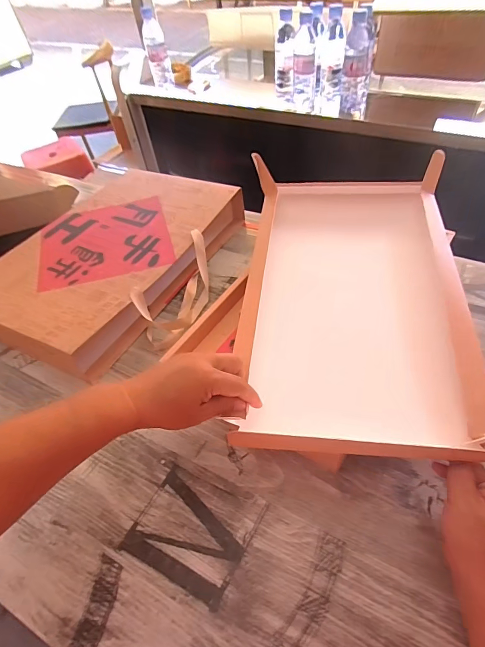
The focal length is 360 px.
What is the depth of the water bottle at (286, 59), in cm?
92.4
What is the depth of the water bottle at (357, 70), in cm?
87.7
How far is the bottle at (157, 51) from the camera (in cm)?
102.6
